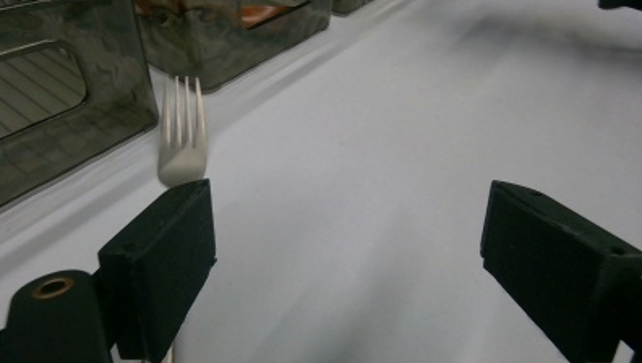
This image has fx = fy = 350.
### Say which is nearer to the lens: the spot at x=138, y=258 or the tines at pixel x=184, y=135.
spot at x=138, y=258

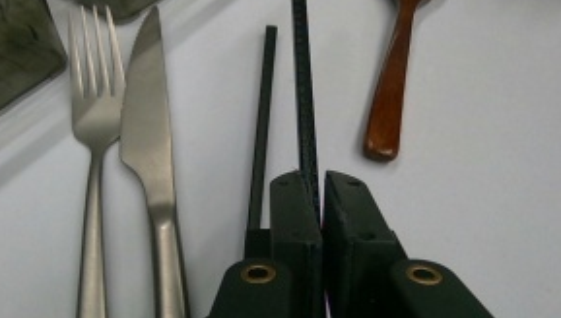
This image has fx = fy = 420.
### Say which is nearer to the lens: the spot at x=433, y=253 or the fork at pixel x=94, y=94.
spot at x=433, y=253

